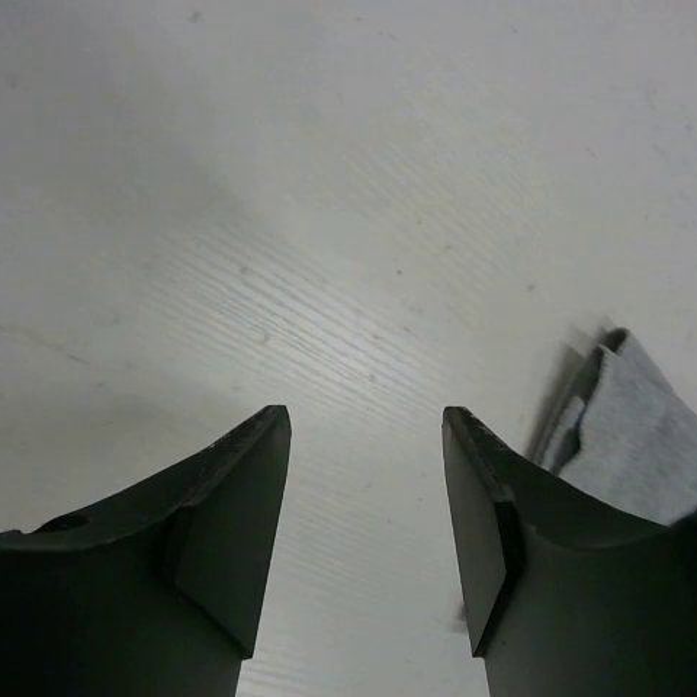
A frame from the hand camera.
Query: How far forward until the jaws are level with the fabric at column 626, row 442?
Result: 0.09 metres
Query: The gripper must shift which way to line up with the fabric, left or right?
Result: right
